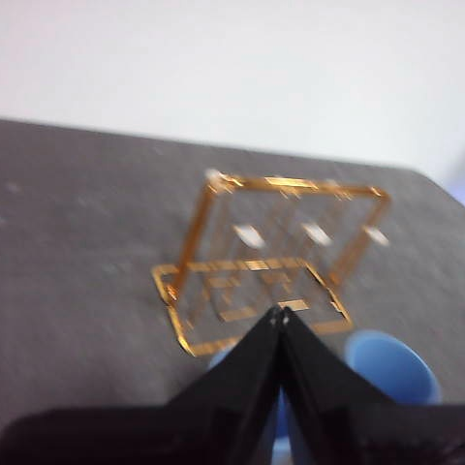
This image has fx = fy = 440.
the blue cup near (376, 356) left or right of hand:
right
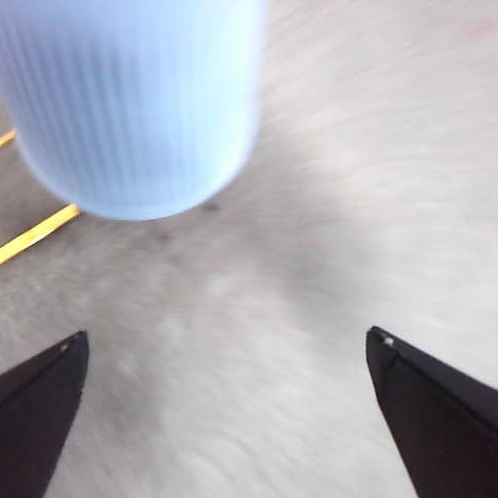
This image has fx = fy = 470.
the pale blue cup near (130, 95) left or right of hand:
left
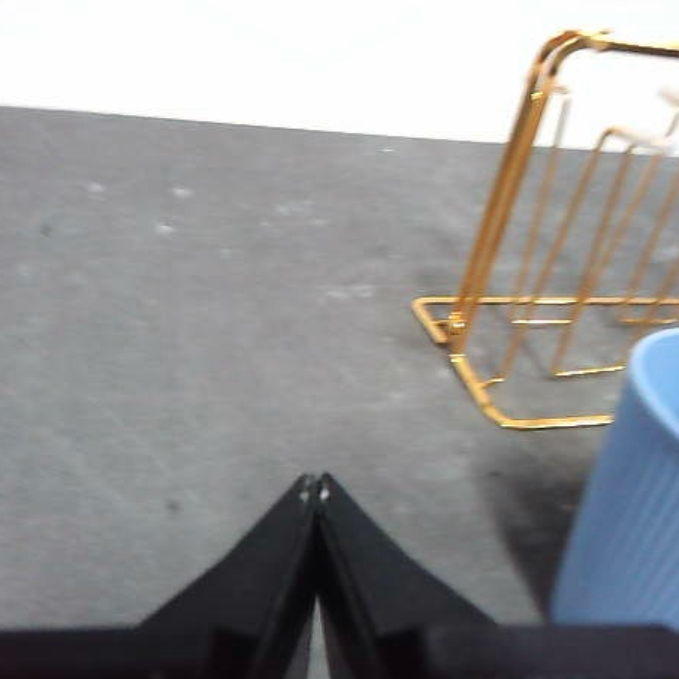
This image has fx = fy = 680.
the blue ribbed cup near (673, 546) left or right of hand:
right
